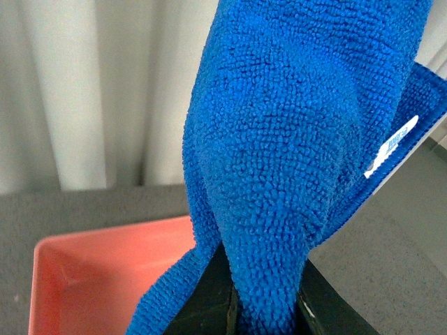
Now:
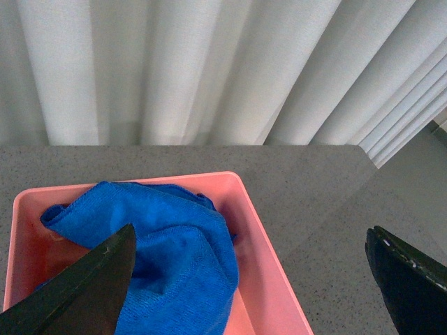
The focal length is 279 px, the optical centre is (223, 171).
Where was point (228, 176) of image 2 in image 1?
hidden
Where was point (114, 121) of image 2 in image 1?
[120, 164]
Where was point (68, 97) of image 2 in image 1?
[79, 148]
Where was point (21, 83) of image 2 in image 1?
[37, 138]
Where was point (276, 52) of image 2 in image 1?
hidden
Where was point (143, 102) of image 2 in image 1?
[146, 147]
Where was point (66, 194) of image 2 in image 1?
[79, 240]
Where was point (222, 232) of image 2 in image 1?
hidden
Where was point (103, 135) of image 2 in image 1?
[111, 178]
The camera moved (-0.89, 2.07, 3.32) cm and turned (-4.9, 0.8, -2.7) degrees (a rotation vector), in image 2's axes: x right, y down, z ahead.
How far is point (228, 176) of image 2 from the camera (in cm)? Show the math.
Same point in image 1: hidden, so can't triangulate
Depth ~ 35.9 cm
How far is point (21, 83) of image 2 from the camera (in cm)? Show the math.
Same point in image 1: (37, 138)
Lens distortion: small
Without the rotation = (37, 138) rotated by (4.9, -0.8, 2.7) degrees = (31, 104)
Parallax in y = 104 - 83 = 21 px
Pixels from centre = 104 - 171 = -67 px
Depth = (focal length * move down - pixels from centre * move ahead) / parallax = (279 * 2.07 - (-67) * 3.32) / 21 = (577.53 - (-222.44)) / 21 = 799.97 / 21 = 38.1 cm
